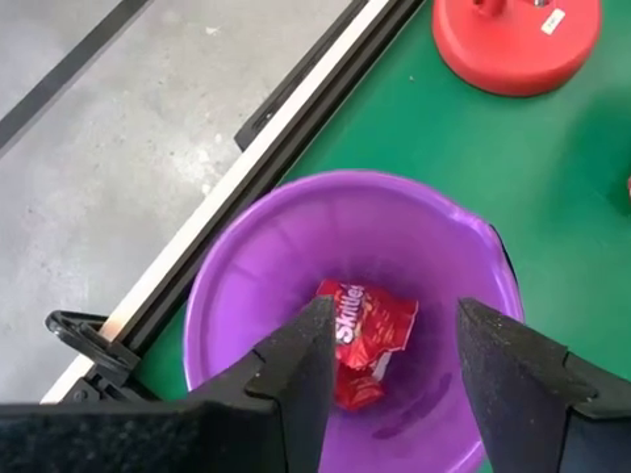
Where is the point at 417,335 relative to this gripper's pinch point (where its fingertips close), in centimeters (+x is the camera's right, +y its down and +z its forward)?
(5.6, 5.5, 20.7)

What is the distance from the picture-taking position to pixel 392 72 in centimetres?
38.7

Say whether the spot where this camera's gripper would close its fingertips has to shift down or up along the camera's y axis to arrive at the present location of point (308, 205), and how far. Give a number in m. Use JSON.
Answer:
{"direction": "up", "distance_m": 0.037}

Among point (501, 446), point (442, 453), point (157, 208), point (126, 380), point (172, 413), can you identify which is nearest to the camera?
point (172, 413)

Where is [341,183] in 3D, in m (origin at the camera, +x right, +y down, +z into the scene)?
(0.014, -0.028, 0.228)

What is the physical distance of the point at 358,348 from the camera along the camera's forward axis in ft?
0.914

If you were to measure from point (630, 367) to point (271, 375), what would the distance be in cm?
35.7

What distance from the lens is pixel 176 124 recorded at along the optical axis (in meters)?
1.351

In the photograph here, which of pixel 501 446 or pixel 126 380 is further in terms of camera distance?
pixel 126 380

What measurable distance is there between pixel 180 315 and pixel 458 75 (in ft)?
1.042

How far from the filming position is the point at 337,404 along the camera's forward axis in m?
0.298

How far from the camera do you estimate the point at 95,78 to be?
1.430 meters

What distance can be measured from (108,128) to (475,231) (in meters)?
1.416

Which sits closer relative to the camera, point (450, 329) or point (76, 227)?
point (450, 329)

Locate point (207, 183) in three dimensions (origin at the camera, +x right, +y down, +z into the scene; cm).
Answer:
(-31.4, -15.6, 129.1)

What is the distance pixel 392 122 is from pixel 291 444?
349 millimetres

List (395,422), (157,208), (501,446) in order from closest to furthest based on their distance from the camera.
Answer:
(501,446), (395,422), (157,208)

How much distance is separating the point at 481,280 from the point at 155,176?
49.23 inches

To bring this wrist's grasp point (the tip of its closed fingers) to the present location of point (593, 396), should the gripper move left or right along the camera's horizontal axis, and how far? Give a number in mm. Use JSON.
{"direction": "right", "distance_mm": 18}

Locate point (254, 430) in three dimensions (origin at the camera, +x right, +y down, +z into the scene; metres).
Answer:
(-0.007, 0.021, 0.047)

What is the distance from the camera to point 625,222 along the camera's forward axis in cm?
33.1

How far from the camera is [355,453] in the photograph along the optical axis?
9.20 inches

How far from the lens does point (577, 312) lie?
12.61 inches

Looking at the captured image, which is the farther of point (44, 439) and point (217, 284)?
point (217, 284)

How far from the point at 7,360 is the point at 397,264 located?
134.9cm

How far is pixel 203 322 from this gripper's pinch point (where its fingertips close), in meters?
0.139

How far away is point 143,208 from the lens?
130.0 centimetres
